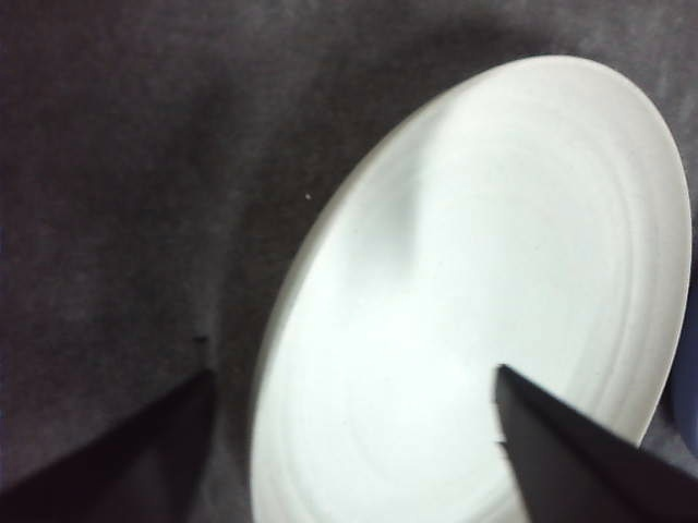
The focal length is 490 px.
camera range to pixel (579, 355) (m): 0.230
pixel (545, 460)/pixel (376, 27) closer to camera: pixel (545, 460)
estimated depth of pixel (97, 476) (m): 0.077
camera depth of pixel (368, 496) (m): 0.173
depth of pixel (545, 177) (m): 0.182
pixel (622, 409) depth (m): 0.239
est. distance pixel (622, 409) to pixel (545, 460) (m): 0.175
